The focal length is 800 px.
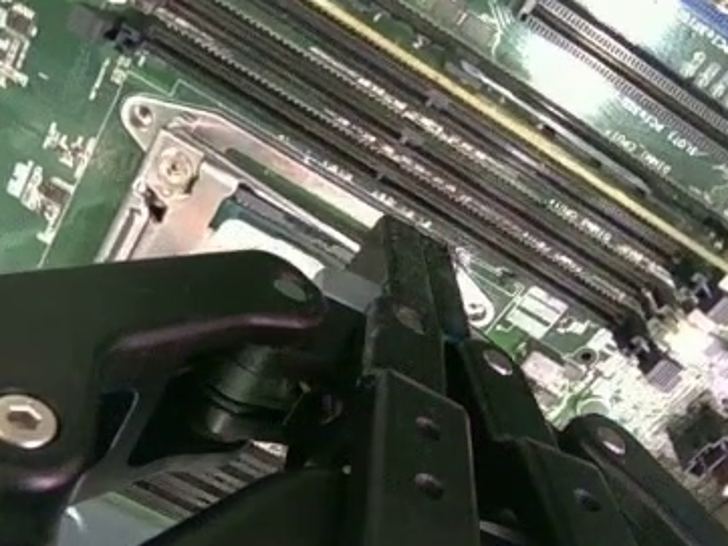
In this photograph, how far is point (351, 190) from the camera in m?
0.19

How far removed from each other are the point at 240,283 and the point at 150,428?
22mm

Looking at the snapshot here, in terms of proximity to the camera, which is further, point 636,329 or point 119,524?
point 119,524

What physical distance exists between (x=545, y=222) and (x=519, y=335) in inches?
1.33

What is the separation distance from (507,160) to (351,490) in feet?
0.39

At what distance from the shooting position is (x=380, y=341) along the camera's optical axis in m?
0.11

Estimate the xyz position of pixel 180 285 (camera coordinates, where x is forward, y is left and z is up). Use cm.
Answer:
(9.9, 2.3, -0.2)

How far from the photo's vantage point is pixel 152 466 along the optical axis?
3.98 inches

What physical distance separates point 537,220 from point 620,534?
0.11 metres

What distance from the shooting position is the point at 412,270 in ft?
0.46

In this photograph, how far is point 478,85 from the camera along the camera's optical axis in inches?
6.97

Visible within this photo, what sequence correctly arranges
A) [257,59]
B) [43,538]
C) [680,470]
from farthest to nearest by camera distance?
1. [680,470]
2. [257,59]
3. [43,538]

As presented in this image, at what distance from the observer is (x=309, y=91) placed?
0.18 metres

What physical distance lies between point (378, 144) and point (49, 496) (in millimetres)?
133

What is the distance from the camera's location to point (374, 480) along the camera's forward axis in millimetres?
79

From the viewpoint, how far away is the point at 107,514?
243 mm

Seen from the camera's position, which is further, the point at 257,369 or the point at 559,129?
the point at 559,129

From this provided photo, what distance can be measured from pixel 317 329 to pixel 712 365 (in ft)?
0.46

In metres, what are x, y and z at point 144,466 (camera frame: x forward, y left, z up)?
(0.099, 0.028, -0.024)

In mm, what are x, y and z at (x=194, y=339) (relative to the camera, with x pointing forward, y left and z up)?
(95, 20, -8)

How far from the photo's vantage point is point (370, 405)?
0.09m

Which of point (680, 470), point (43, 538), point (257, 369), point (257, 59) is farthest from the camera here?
point (680, 470)

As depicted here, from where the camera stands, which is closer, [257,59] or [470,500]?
[470,500]
